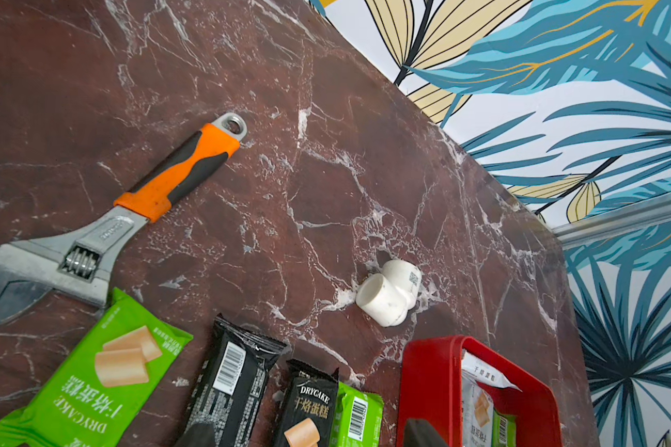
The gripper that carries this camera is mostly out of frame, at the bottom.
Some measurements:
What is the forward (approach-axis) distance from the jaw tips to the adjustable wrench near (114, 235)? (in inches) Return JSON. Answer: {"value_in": 4.7}
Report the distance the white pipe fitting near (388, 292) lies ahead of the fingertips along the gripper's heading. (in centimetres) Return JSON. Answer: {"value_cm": 18.5}
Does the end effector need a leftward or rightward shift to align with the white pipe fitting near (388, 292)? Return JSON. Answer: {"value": "right"}
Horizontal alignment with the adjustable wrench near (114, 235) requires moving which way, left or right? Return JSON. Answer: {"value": "left"}
